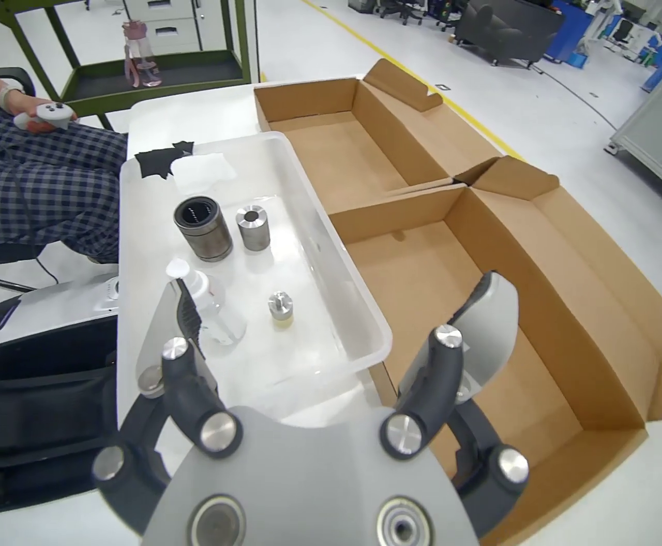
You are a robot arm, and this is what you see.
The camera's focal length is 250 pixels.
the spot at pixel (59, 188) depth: 46.6 cm
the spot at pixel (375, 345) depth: 20.6 cm
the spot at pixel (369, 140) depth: 48.3 cm
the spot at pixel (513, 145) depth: 171.2 cm
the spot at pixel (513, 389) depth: 26.3 cm
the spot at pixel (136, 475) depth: 6.2 cm
